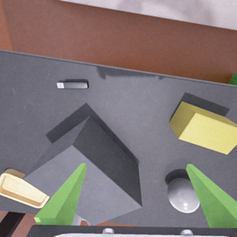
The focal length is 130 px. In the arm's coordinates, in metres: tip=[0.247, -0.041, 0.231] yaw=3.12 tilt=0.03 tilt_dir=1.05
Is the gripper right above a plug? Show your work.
Plug: pixel (73, 85)
Where the gripper would land: (131, 104)
Gap right in the image ≈ -0.102 m
Gap up in the image ≈ 0.040 m
Image right, in the arm's axes = (cos(yaw), sin(yaw)) = (cos(3.12), sin(3.12)) = (-1.000, 0.022)
Image up, in the arm's axes = (-sin(yaw), cos(yaw)) = (-0.022, -1.000)
Move = gap right × image right + gap up × image up = -0.102 × (-1.000, 0.022) + 0.040 × (-0.022, -1.000) = (0.101, -0.042) m
Target = tip + move = (0.247, -0.041) + (0.101, -0.042) = (0.348, -0.083) m
Distance to move = √(0.101² + (-0.042)²) = 0.109 m
Lined up (within 0.02 m)? 0.109 ≥ 0.02, so no
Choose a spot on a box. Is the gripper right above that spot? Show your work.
Box: pixel (102, 176)
Where the gripper would land: (131, 104)
Gap right in the image ≈ -0.046 m
Gap up in the image ≈ -0.087 m
Image right, in the arm's axes = (cos(yaw), sin(yaw)) = (cos(3.12), sin(3.12)) = (-1.000, 0.022)
Image up, in the arm's axes = (-sin(yaw), cos(yaw)) = (-0.022, -1.000)
Move = gap right × image right + gap up × image up = -0.046 × (-1.000, 0.022) + (-0.087) × (-0.022, -1.000) = (0.048, 0.086) m
Target = tip + move = (0.247, -0.041) + (0.048, 0.086) = (0.295, 0.045) m
Distance to move = √(0.048² + 0.086²) = 0.098 m
Lined up (within 0.02 m)? 0.098 ≥ 0.02, so no
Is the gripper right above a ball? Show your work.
Ball: pixel (182, 195)
Where the gripper would land: (131, 104)
Gap right in the image ≈ 0.116 m
Gap up in the image ≈ -0.186 m
Image right, in the arm's axes = (cos(yaw), sin(yaw)) = (cos(3.12), sin(3.12)) = (-1.000, 0.022)
Image up, in the arm's axes = (-sin(yaw), cos(yaw)) = (-0.022, -1.000)
Move = gap right × image right + gap up × image up = 0.116 × (-1.000, 0.022) + (-0.186) × (-0.022, -1.000) = (-0.112, 0.189) m
Target = tip + move = (0.247, -0.041) + (-0.112, 0.189) = (0.135, 0.148) m
Distance to move = √((-0.112)² + 0.189²) = 0.220 m
Lined up (within 0.02 m)? 0.220 ≥ 0.02, so no
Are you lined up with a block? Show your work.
Block: pixel (206, 128)
Where the gripper would land: (131, 104)
Gap right in the image ≈ 0.116 m
Gap up in the image ≈ -0.017 m
Image right, in the arm's axes = (cos(yaw), sin(yaw)) = (cos(3.12), sin(3.12)) = (-1.000, 0.022)
Image up, in the arm's axes = (-sin(yaw), cos(yaw)) = (-0.022, -1.000)
Move = gap right × image right + gap up × image up = 0.116 × (-1.000, 0.022) + (-0.017) × (-0.022, -1.000) = (-0.116, 0.020) m
Target = tip + move = (0.247, -0.041) + (-0.116, 0.020) = (0.131, -0.021) m
Distance to move = √((-0.116)² + 0.020²) = 0.118 m
Lined up (within 0.02 m)? 0.118 ≥ 0.02, so no
